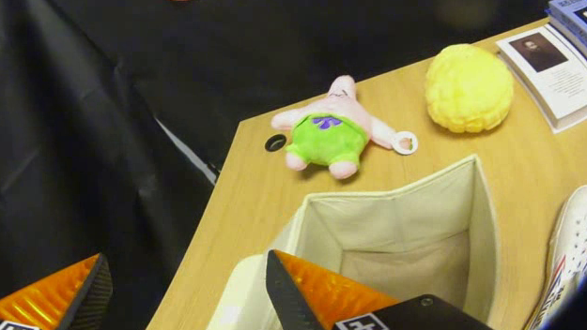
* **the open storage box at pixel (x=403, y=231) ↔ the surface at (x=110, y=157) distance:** 809 millimeters.
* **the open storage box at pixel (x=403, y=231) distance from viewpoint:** 341 millimeters.
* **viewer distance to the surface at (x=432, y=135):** 521 millimeters.
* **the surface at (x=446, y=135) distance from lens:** 502 millimeters.
